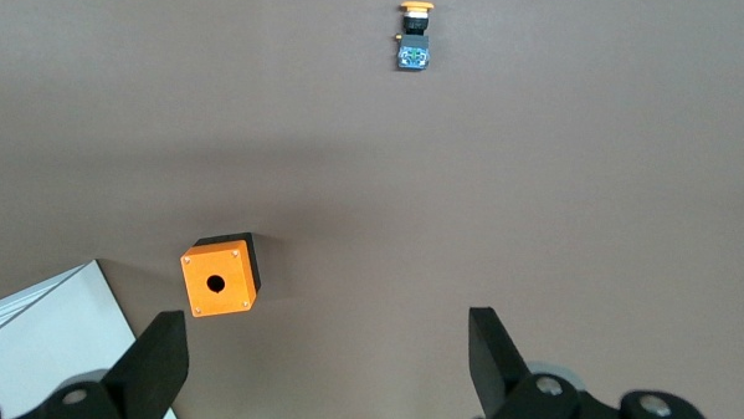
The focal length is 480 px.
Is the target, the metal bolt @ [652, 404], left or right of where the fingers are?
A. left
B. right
B
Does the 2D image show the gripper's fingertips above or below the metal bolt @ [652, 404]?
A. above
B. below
A
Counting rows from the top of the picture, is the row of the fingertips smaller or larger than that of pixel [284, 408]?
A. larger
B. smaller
B
